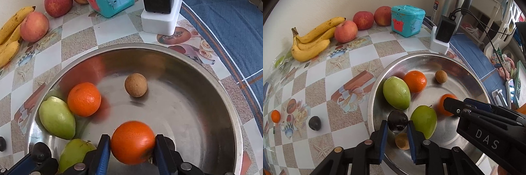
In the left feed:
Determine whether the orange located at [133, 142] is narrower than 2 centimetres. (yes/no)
no
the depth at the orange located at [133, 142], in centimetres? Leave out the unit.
10.0
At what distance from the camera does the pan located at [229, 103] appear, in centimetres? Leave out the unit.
11.8
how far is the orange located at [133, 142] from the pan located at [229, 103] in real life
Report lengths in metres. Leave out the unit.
0.096
